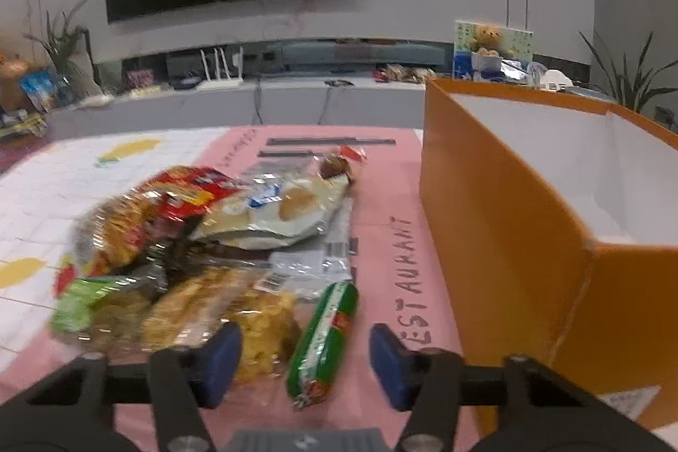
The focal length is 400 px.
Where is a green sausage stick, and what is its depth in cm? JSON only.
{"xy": [325, 339], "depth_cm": 19.0}
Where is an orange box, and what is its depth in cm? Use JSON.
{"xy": [515, 219], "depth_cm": 14.4}
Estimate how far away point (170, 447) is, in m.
0.057
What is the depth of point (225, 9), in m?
1.569
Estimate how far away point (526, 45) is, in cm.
145.3
